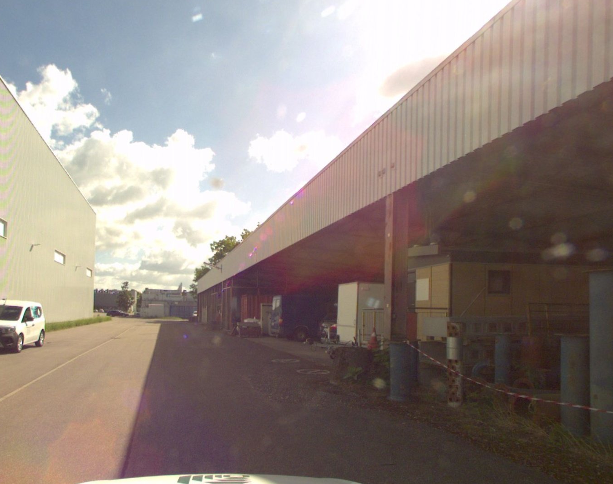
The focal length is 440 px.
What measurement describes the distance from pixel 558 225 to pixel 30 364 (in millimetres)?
18627

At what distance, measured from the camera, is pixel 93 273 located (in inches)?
2166

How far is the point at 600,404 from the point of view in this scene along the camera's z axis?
5.58 metres

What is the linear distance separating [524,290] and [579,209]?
6230 millimetres

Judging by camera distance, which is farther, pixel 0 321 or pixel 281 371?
pixel 0 321

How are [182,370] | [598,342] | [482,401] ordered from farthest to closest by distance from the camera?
[182,370] → [482,401] → [598,342]

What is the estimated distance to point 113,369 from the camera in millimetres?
10347

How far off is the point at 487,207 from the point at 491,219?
7.60 feet

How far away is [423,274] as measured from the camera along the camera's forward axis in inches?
485

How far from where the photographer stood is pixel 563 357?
6.14 meters

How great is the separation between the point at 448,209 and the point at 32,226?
27.0m

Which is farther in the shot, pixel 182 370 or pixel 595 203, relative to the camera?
pixel 595 203

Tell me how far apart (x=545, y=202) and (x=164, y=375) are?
1283 centimetres

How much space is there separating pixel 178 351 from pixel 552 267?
11.3 meters

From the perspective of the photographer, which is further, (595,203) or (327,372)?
(595,203)

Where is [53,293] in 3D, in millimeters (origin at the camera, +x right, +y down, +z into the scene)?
(-21853, 4083, 34109)

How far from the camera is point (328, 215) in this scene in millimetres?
13098

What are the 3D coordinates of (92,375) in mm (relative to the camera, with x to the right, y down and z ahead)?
(-5040, 3069, 9302)

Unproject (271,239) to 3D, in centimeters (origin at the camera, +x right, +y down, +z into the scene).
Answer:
(-168, -11, 1942)

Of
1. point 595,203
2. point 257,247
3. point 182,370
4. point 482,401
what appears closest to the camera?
point 482,401

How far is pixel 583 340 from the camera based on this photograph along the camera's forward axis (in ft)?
19.9

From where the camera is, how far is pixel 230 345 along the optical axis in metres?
19.1

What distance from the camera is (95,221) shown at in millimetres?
56284
